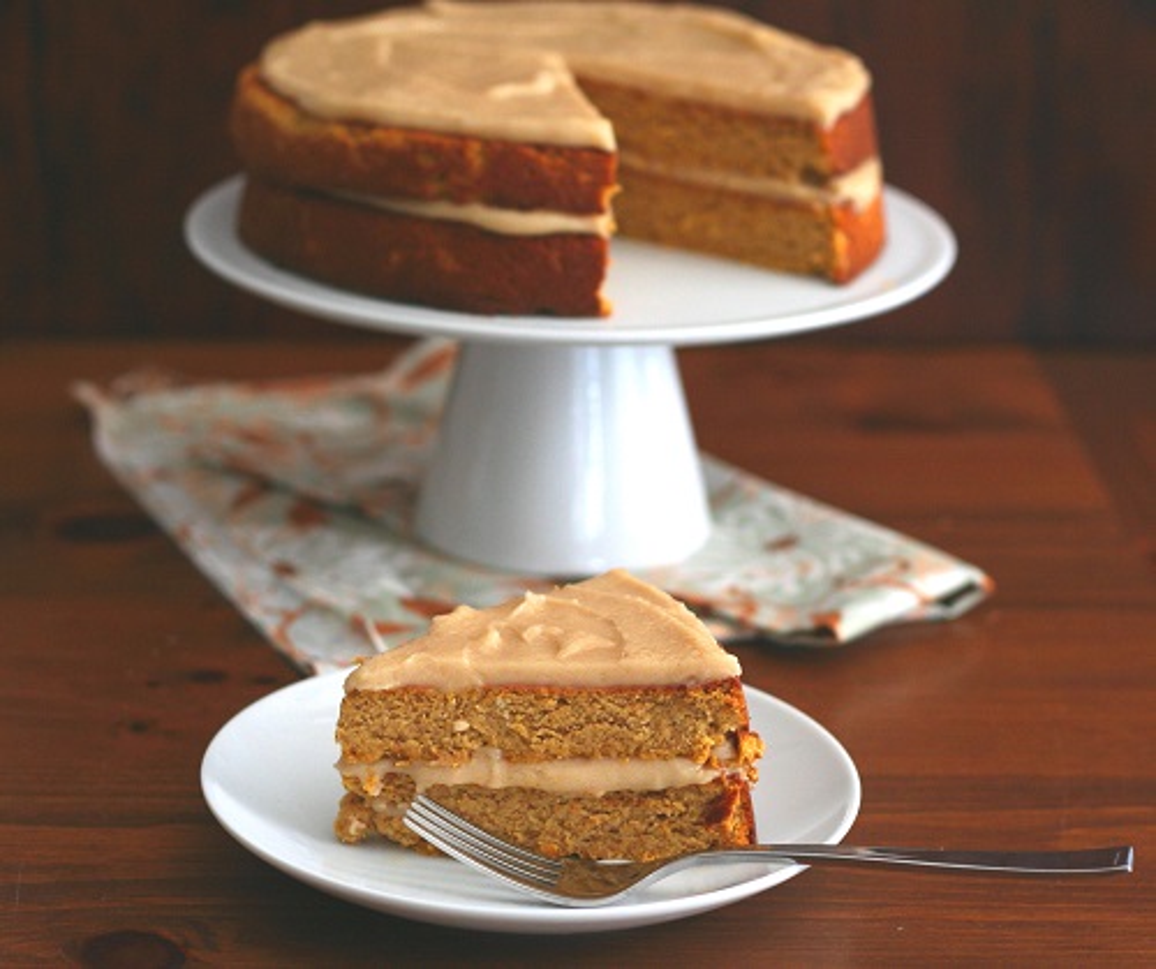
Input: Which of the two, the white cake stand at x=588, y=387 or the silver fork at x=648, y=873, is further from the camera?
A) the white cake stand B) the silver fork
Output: A) the white cake stand
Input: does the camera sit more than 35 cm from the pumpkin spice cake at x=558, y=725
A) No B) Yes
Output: B) Yes
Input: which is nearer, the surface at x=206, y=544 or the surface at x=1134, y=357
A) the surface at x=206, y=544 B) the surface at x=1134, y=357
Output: A) the surface at x=206, y=544
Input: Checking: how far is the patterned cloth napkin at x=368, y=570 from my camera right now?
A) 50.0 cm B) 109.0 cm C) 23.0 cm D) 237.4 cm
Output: B) 109.0 cm
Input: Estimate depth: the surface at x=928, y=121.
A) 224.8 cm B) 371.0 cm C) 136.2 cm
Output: C) 136.2 cm
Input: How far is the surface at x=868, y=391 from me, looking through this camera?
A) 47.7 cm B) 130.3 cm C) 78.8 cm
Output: B) 130.3 cm
